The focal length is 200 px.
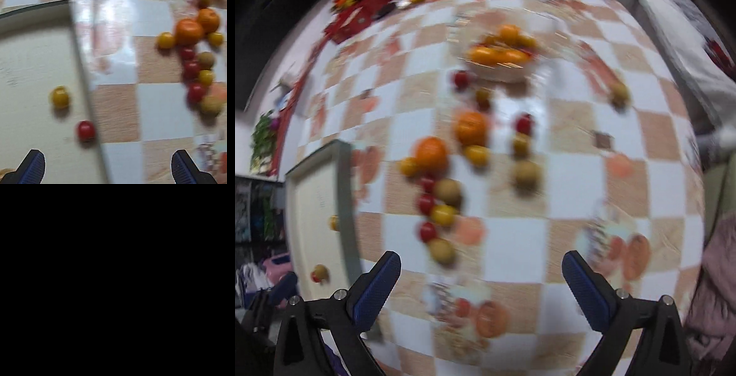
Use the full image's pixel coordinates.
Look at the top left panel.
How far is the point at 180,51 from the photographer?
0.249 m

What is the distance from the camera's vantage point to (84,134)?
0.198 meters

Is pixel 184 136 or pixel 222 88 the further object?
pixel 222 88

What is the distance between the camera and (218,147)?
21.8 cm

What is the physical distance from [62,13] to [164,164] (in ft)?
0.721

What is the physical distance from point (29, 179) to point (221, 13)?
33.9cm

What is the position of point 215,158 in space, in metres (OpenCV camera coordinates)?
(0.122, 0.078, 0.213)

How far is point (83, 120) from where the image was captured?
0.205 meters

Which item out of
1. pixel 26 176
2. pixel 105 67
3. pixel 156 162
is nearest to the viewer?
pixel 26 176

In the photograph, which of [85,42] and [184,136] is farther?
[85,42]

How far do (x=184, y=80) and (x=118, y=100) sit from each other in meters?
0.086

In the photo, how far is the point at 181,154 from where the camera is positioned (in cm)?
10.5

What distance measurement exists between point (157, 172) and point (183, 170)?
12.1cm

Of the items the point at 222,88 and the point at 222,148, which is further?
the point at 222,88

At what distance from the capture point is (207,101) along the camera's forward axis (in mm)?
217

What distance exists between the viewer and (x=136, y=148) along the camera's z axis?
8.39 inches

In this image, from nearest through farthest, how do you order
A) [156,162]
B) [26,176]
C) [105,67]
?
[26,176]
[156,162]
[105,67]

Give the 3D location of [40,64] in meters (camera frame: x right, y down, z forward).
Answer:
(-0.087, -0.034, 0.231)

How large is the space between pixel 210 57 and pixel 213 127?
0.282 ft

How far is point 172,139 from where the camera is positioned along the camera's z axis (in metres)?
0.218

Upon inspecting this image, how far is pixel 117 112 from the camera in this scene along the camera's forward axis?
0.224 m

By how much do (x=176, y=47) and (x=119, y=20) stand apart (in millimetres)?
83

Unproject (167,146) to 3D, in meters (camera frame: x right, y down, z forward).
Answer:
(0.060, 0.060, 0.215)
